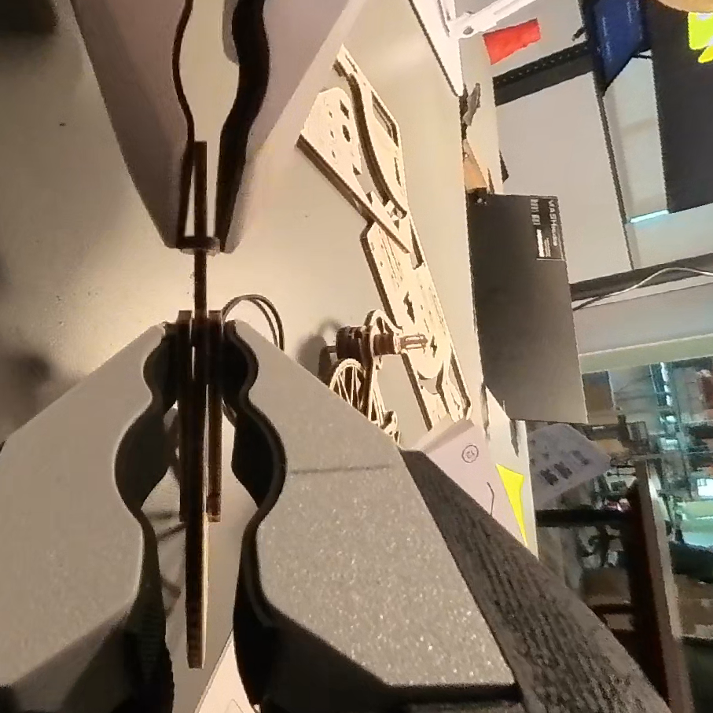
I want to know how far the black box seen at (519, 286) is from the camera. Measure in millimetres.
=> The depth is 681 mm.
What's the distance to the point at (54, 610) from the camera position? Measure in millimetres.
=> Maybe 64 mm.
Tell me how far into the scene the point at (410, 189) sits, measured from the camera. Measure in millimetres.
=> Roughly 441 mm.
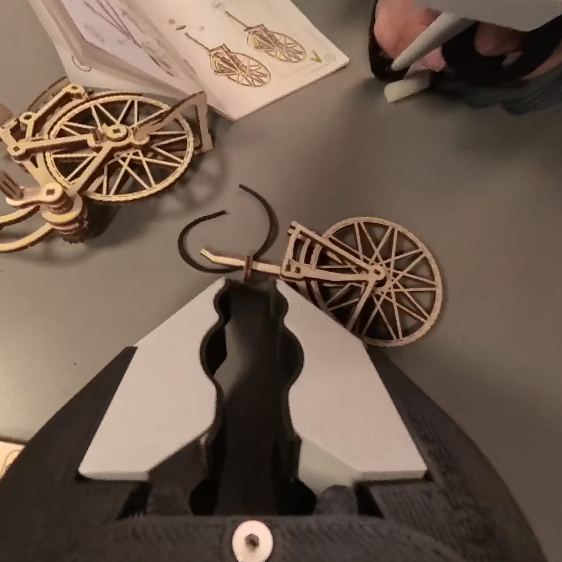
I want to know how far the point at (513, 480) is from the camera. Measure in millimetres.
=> The depth is 144 mm.
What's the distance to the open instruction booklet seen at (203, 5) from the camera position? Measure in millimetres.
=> Maybe 221 mm.
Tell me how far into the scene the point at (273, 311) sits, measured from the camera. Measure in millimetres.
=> Roughly 146 mm.
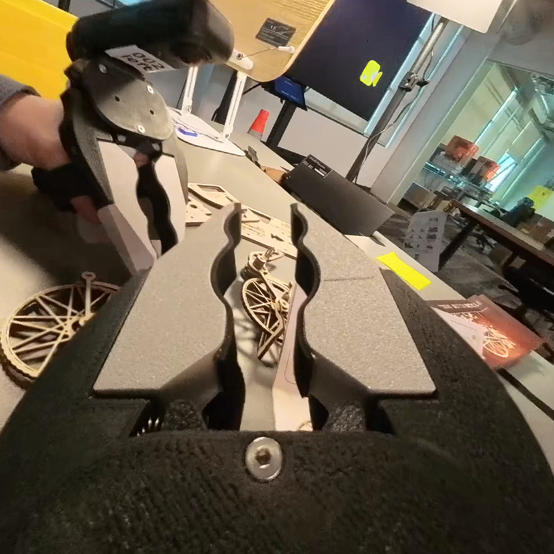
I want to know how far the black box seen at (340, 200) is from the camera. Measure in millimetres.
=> The depth is 642 mm.
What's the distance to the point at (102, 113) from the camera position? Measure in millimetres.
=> Maybe 185 mm.
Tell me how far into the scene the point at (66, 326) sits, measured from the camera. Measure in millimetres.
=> Roughly 169 mm.
